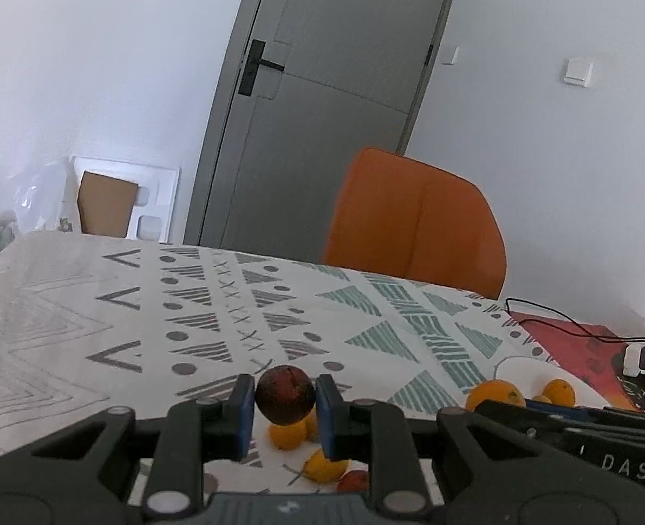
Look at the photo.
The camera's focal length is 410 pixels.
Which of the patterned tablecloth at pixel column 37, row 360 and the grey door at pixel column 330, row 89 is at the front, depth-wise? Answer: Of the patterned tablecloth at pixel column 37, row 360 and the grey door at pixel column 330, row 89, the lower depth value goes to the patterned tablecloth.
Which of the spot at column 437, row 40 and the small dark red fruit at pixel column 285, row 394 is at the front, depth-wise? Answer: Of the spot at column 437, row 40 and the small dark red fruit at pixel column 285, row 394, the lower depth value goes to the small dark red fruit at pixel column 285, row 394.
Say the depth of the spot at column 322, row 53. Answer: The camera sees the spot at column 322, row 53 at a depth of 152.1 centimeters.
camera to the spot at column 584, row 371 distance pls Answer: Along the camera's viewing axis, the spot at column 584, row 371 is 53.2 centimeters out.
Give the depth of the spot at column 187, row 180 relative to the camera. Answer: The depth of the spot at column 187, row 180 is 158.3 centimeters.
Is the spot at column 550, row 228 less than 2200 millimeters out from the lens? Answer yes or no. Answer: yes
